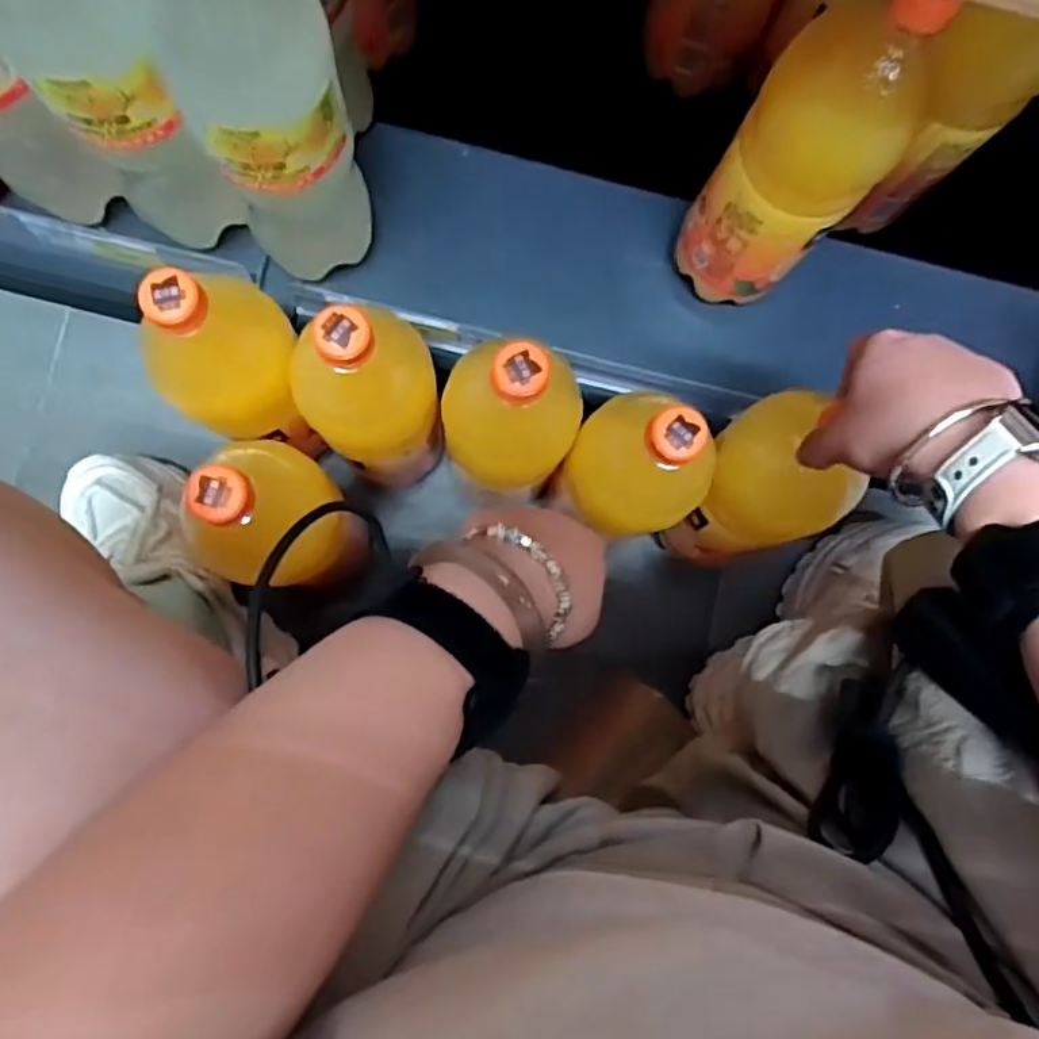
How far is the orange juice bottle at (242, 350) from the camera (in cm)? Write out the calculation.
Edges: (148, 271), (321, 452)
Real size ≈ 15.5 cm
Size in pixels = √((321 - 148)² + (452 - 271)²) = 250 px
Focal length ≈ 780 px
Depth = focal length · real size / size in pixels = 780 · 15.5 / 250 = 48.4 cm
